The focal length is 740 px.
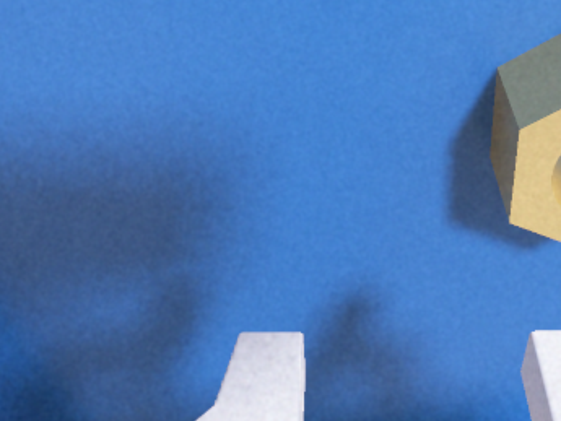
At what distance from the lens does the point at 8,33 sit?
0.453 feet

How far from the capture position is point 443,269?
0.178 m

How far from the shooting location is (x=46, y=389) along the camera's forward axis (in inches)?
8.47

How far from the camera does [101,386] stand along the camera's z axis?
21.3cm

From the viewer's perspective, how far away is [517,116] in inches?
4.96

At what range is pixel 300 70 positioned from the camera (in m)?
0.141

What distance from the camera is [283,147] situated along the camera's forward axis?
0.505 feet

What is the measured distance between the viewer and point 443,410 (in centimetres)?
21.9

